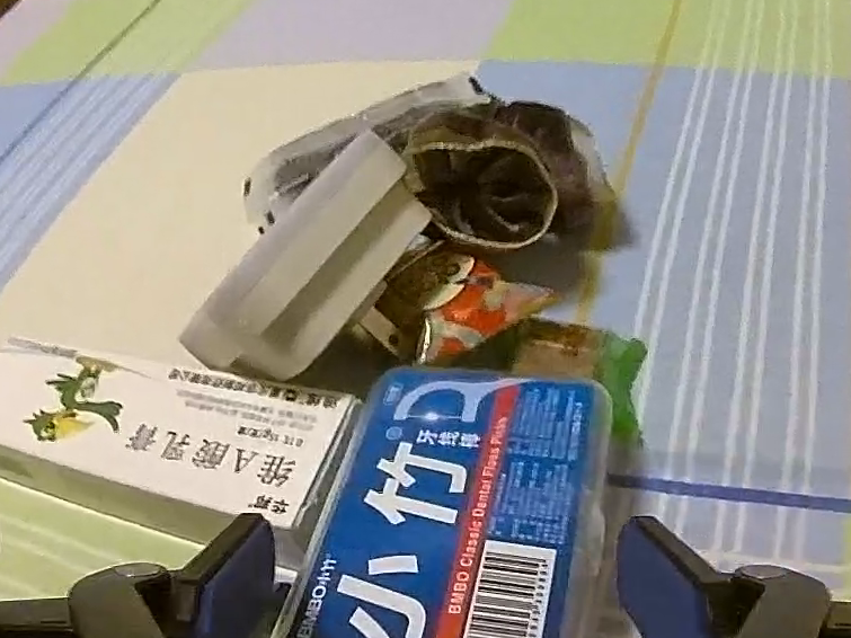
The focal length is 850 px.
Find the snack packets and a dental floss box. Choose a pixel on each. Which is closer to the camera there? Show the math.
Snack packets: pixel (479, 311), depth ≈ 21.1 cm
Dental floss box: pixel (446, 543), depth ≈ 15.4 cm
Comparison: 15.4 < 21.1
Closer: dental floss box
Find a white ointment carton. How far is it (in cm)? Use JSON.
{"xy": [153, 440], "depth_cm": 20.3}
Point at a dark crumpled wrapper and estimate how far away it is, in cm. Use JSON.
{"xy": [504, 180], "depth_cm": 21.8}
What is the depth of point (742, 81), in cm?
28.7
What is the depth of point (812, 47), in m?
0.294
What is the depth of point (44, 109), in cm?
38.3
